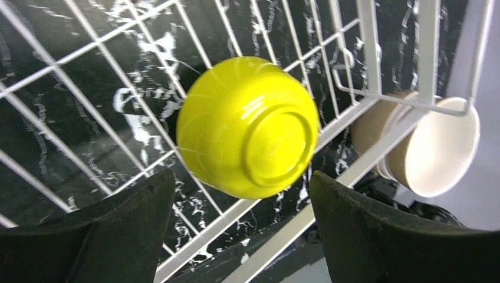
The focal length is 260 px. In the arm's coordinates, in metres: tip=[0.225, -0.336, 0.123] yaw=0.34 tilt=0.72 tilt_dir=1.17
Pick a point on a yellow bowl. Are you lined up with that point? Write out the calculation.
Yellow bowl: pixel (247, 122)
Where the gripper would land if lowered straight down: (228, 163)
Offset right in the image ≈ 0.012 m
Offset up in the image ≈ 0.026 m
Image right, in the arm's axes = (cos(yaw), sin(yaw)) = (cos(0.34), sin(0.34)) = (0.943, 0.333)
Image up, in the arm's axes = (-sin(yaw), cos(yaw)) = (-0.333, 0.943)
Move = offset right × image right + offset up × image up = 0.012 × (0.943, 0.333) + 0.026 × (-0.333, 0.943) = (0.003, 0.029) m
New position = tip + move = (0.225, -0.336) + (0.003, 0.029) = (0.228, -0.307) m
Distance to move = √(0.003² + 0.029²) = 0.029 m
Lined up (within 0.02 m)? 0.029 ≥ 0.02, so no
